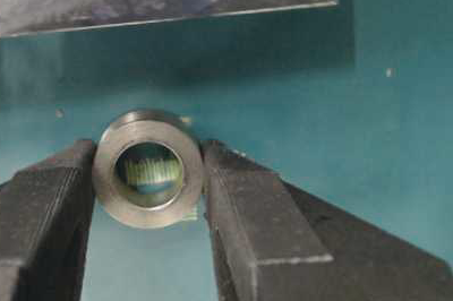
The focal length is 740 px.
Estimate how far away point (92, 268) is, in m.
0.17
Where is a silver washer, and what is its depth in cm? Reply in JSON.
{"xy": [160, 128], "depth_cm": 15.5}
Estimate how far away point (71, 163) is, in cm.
13.4
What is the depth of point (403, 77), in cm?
16.5
